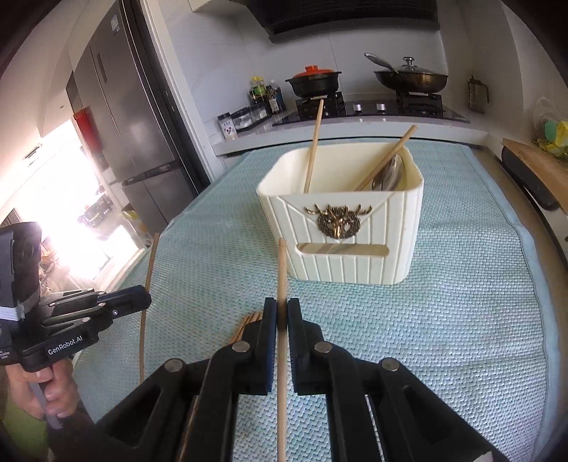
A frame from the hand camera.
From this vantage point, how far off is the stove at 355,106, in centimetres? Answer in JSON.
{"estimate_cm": 63.8}
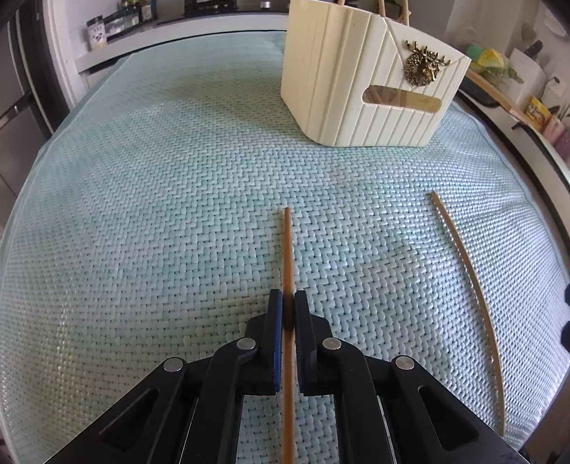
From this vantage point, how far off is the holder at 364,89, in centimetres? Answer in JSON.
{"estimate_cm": 15.0}
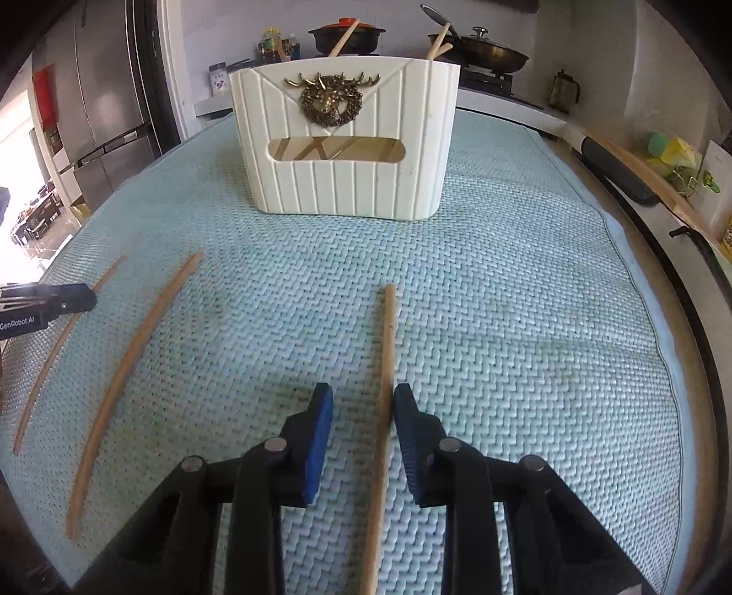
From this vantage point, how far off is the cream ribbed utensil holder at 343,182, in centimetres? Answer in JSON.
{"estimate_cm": 18.9}
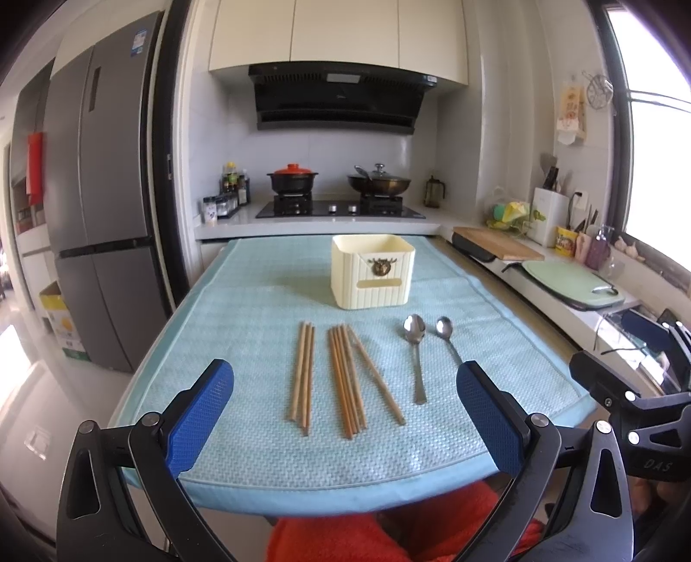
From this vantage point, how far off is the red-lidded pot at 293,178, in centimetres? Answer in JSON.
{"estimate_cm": 114.8}
